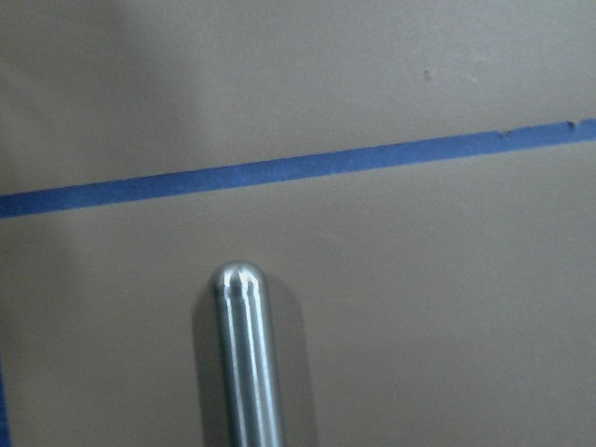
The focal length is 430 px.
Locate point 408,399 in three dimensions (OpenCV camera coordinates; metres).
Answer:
(0.050, 0.079, 0.198)

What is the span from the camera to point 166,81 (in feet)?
0.639

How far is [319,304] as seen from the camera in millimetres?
197

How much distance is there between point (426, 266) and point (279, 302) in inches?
2.72

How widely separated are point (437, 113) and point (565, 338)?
120mm

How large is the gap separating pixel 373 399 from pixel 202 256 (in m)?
0.102

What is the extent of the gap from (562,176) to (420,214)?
6.9 cm

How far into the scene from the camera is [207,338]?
0.639 ft

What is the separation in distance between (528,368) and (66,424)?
21.2 cm

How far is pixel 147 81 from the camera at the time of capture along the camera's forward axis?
0.194m

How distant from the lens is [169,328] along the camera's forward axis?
0.638ft

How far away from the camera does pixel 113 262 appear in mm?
194

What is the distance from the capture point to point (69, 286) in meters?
0.193

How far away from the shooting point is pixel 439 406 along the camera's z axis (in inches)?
7.82

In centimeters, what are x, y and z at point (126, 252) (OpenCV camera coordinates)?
(-7.7, 1.2, 19.4)

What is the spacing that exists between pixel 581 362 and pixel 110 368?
0.709 ft

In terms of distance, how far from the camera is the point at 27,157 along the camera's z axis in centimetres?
19.3

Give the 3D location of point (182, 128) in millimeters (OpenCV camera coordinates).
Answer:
(-52, -44, 195)
